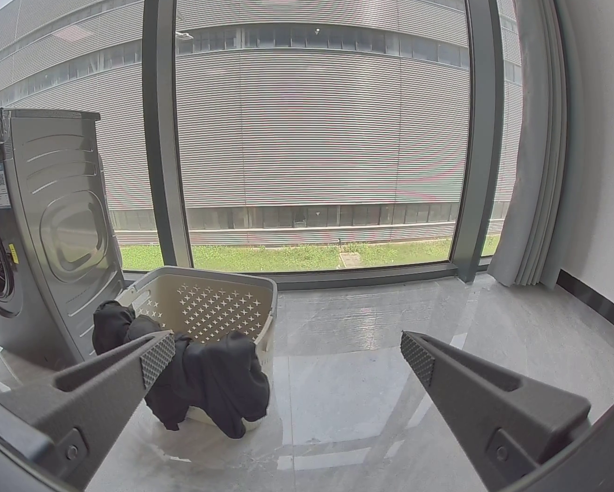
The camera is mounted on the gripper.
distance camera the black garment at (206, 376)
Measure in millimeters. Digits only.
401
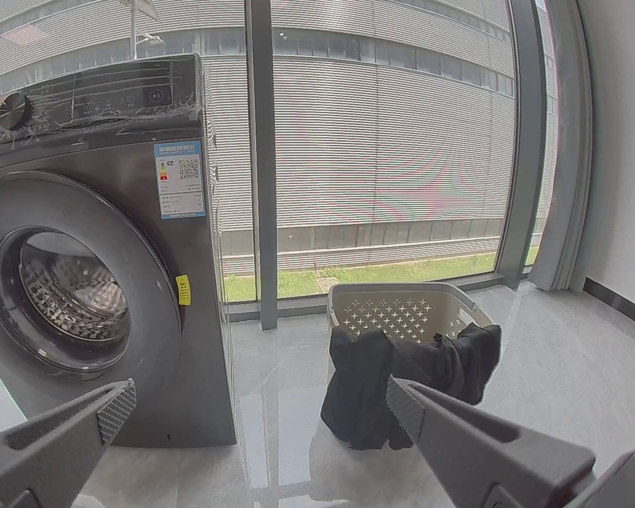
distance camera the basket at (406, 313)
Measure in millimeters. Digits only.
779
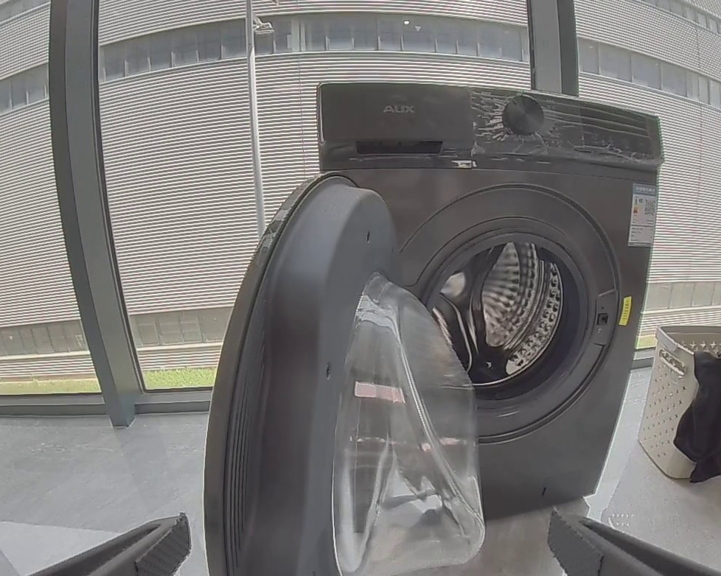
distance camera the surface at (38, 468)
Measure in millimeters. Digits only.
870
